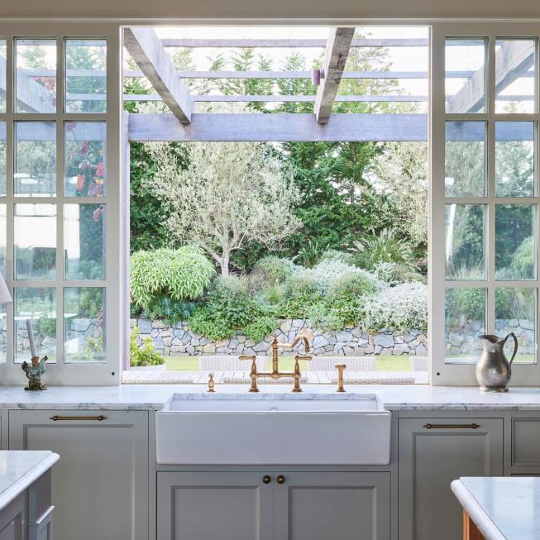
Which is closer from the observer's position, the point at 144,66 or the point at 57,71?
the point at 57,71

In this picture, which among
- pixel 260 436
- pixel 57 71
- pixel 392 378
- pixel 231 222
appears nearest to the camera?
pixel 260 436

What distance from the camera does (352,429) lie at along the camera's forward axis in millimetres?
2518

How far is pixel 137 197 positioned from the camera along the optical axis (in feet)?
26.6

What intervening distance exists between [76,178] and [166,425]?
49.1 inches

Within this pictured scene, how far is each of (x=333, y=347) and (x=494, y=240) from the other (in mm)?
4887

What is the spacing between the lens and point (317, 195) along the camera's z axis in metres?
8.21

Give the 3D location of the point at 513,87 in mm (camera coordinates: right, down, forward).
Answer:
(1150, -864, 2942)

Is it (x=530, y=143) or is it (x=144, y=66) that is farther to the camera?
(x=144, y=66)

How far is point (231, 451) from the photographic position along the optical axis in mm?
2540

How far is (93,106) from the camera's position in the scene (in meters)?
2.99

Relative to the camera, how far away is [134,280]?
25.7 feet

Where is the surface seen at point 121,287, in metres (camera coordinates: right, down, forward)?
(-0.71, 0.08, 3.07)

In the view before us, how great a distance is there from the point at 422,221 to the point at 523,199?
5044 mm

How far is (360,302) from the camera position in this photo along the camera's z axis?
7785 mm

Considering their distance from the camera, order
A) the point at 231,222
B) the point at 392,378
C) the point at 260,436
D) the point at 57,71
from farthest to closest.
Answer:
the point at 231,222 → the point at 392,378 → the point at 57,71 → the point at 260,436

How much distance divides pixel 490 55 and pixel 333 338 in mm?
5146

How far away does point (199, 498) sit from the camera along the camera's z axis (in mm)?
2578

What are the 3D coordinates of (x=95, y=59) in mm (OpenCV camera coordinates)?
(-822, -995, 3003)

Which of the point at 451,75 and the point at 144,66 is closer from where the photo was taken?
the point at 451,75

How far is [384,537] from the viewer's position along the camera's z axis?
8.43 feet

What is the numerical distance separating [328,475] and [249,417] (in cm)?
40

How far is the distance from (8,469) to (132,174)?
6.81 metres
